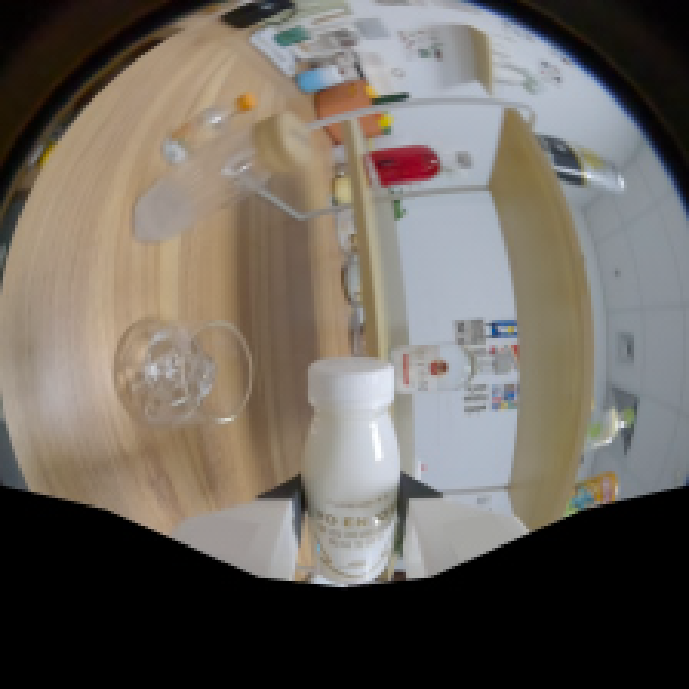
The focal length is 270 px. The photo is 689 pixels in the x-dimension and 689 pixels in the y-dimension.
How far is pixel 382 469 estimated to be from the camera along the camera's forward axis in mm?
98

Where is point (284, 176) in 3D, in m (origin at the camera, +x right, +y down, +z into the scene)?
(-0.100, -0.283, 0.376)

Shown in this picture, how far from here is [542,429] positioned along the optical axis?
222 millimetres

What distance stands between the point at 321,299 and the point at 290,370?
172mm

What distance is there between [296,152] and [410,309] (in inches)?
76.02

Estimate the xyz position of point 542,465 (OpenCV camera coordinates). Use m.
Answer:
(0.212, 0.128, 0.205)

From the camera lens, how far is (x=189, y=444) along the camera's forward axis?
0.643 feet

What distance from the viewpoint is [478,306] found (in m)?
1.80

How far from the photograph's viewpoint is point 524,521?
21.9cm

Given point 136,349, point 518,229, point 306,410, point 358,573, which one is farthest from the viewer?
point 306,410

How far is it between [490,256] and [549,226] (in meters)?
1.91

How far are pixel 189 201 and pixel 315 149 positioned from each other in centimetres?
52.7

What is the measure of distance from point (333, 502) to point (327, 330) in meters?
0.43

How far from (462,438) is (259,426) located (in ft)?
6.56

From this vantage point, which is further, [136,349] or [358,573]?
[136,349]

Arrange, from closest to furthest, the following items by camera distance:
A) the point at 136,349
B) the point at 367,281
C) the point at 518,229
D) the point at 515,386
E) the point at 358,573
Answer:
the point at 358,573, the point at 136,349, the point at 367,281, the point at 518,229, the point at 515,386

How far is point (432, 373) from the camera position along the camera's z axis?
0.19 metres

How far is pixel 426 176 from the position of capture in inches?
7.71

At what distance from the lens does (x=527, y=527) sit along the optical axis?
0.662 feet

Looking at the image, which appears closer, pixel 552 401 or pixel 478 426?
pixel 552 401

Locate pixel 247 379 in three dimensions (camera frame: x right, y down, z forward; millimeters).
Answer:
(-68, 23, 178)

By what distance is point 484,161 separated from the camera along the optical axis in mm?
1142

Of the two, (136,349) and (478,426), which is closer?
(136,349)
